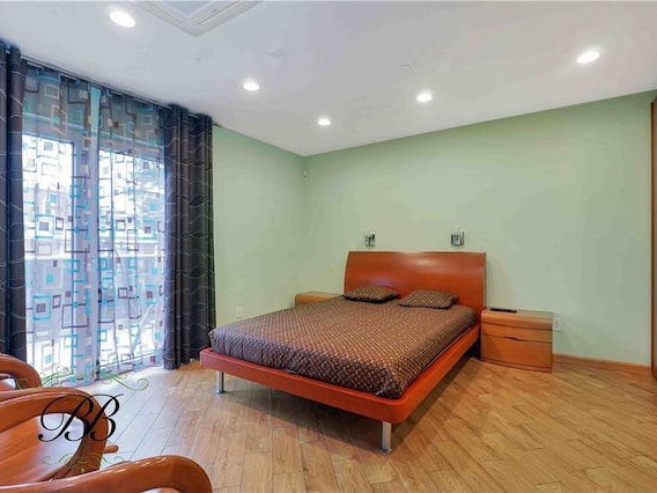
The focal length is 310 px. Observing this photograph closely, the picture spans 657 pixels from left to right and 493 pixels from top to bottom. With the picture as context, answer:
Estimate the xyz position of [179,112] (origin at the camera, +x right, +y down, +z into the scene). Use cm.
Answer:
(-152, -138, 328)

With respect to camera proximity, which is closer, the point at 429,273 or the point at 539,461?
the point at 539,461

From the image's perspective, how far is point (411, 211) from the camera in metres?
4.06

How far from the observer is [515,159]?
336 centimetres

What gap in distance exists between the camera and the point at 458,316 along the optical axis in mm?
2961

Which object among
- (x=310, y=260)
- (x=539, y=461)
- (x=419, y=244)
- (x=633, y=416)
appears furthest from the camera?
(x=310, y=260)

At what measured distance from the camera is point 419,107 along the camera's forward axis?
3145 mm

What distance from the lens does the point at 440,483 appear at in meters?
1.60

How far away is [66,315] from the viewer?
8.71 ft

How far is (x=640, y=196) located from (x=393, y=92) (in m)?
2.49

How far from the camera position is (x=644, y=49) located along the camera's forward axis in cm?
215

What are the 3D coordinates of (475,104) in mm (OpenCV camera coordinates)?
(1479, -1416, 3069)

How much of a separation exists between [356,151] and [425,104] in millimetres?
1534

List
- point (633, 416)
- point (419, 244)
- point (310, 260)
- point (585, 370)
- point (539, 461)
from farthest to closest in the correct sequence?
point (310, 260)
point (419, 244)
point (585, 370)
point (633, 416)
point (539, 461)

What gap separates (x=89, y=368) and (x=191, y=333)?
2.91ft

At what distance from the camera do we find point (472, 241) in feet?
11.9

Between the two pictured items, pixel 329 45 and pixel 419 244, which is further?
pixel 419 244

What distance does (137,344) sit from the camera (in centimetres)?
310

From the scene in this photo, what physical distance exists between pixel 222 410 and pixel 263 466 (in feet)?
2.45

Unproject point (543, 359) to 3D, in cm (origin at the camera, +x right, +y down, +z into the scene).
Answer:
(206, 108, 292)

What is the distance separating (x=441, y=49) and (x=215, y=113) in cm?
237

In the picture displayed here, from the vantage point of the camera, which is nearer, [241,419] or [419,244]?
[241,419]

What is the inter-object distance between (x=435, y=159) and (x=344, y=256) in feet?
6.03
